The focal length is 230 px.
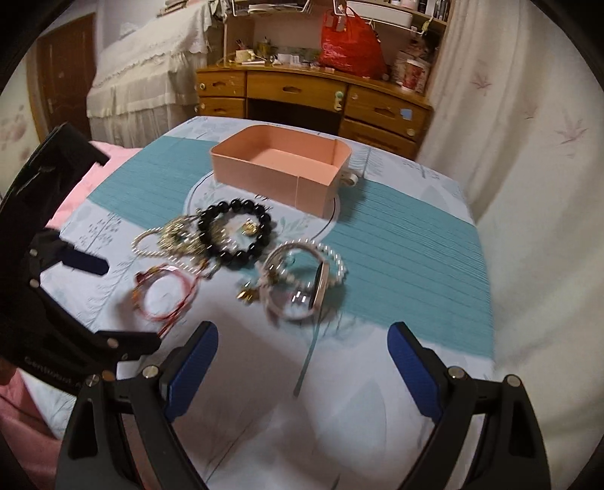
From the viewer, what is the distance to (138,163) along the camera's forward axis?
0.33 m

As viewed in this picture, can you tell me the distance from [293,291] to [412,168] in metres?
0.36

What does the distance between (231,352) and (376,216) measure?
0.24m

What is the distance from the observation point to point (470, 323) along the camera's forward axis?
206 mm

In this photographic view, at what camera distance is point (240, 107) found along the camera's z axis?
0.96m

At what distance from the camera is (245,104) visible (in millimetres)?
944

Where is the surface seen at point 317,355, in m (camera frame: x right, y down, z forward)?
(0.012, 0.080, 0.180)

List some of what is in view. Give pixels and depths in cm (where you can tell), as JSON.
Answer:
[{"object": "pink watch", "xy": [302, 282], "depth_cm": 21.7}, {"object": "curtain", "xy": [528, 132]}, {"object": "wooden desk", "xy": [302, 94], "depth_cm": 82.5}, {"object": "red bracelet", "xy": [166, 294]}, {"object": "red bag", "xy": [351, 45]}]

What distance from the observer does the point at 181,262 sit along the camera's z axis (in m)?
0.22

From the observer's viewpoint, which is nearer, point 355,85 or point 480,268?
point 480,268

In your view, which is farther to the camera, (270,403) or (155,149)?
(155,149)

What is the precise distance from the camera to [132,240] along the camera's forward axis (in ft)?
0.75

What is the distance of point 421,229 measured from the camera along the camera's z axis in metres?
0.29

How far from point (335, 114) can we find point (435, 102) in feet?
1.52

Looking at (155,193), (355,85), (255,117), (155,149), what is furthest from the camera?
(255,117)

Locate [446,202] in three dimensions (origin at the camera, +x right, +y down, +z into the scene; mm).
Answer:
(252, -101, 340)

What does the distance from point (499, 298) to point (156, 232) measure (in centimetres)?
44.6

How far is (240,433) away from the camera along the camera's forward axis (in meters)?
0.13
